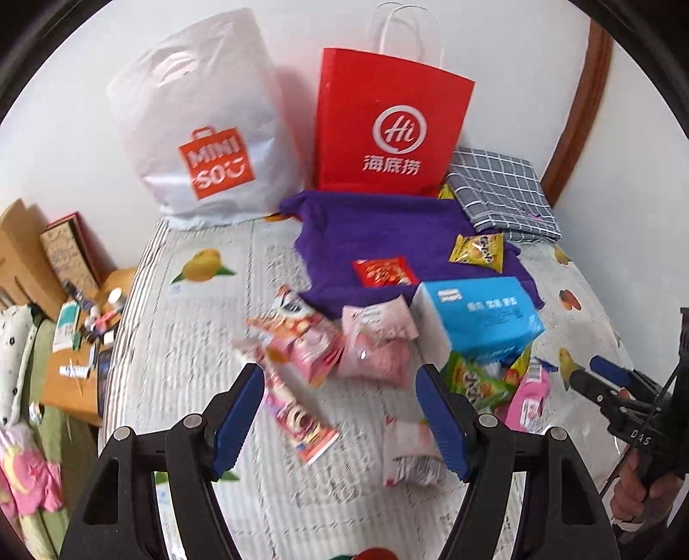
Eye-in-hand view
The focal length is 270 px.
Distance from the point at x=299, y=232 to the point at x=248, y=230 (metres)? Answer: 0.08 m.
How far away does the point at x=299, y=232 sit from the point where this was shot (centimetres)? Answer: 38 cm.
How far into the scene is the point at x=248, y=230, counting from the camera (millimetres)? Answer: 378 mm.
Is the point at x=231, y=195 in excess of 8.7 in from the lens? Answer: Yes.
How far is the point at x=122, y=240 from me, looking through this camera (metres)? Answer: 0.47 m.
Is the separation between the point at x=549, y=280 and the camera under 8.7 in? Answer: No.
